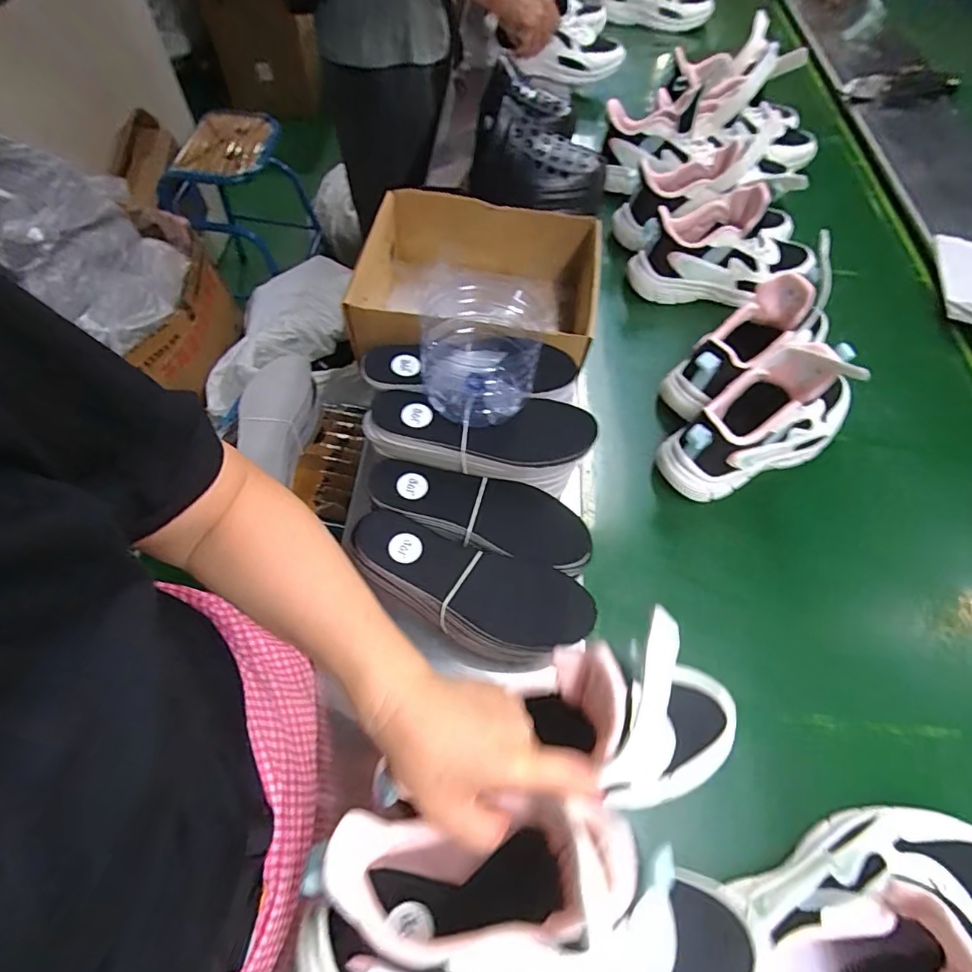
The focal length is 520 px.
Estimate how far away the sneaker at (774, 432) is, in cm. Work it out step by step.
Edge pixels: (675, 491), (843, 347)
True size parallel to the image plane ≈ 24.2 cm
Apparent size = √((843 − 675)² + (491 − 347)²) = 221 px
Depth = focal length × true size / apparent size = 520 × 24.2 / 221 = 56.9 cm
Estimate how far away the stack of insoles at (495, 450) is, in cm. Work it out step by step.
Edge pixels: (370, 404), (587, 453)
True size parallel to the image plane ≈ 21.6 cm
Apparent size = √((587 − 370)² + (453 − 404)²) = 222 px
Depth = focal length × true size / apparent size = 520 × 21.6 / 222 = 50.6 cm
